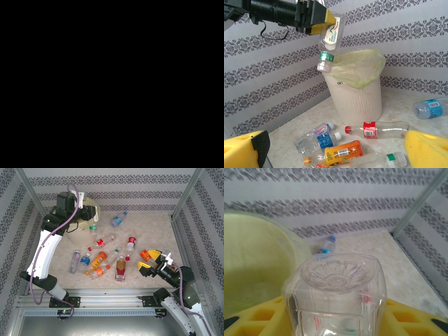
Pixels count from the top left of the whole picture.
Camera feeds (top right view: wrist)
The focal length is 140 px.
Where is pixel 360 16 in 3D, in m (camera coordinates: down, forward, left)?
(-0.389, 0.773, -0.141)

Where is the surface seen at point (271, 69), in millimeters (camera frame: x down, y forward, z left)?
(-90, 789, 370)

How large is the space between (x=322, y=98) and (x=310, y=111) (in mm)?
196

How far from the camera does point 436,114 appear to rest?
1.756 ft

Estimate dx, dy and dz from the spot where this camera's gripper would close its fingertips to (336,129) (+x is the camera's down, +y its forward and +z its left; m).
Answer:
(0.173, 0.550, -0.001)

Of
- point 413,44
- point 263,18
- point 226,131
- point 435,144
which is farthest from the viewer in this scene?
point 413,44

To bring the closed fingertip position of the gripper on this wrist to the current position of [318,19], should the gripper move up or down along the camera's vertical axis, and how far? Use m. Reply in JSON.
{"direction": "up", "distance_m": 0.198}

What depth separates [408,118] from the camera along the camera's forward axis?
0.595m

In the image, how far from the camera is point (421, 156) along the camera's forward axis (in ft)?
0.252

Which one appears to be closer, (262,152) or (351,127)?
(262,152)

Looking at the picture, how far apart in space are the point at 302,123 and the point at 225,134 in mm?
396

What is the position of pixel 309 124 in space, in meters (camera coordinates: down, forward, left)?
(0.209, 0.745, 0.142)

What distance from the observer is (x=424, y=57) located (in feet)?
2.032

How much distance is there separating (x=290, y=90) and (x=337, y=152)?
552mm

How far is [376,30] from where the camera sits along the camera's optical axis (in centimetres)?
74.0

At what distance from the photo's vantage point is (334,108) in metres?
0.838

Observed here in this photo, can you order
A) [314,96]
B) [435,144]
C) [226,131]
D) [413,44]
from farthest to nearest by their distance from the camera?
[314,96]
[413,44]
[226,131]
[435,144]

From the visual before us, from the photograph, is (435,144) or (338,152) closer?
(435,144)

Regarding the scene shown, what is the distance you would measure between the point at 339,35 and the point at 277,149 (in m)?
0.567

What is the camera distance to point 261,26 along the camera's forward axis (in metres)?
0.728

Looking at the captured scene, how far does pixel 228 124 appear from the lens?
2.268 feet

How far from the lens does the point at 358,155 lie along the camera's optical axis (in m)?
0.439

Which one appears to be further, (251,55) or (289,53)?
(289,53)

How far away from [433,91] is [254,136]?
766mm

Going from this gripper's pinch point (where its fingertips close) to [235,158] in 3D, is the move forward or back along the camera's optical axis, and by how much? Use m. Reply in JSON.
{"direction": "back", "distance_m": 0.029}

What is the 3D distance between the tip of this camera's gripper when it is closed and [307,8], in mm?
334

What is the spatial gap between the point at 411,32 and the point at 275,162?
80.8 centimetres
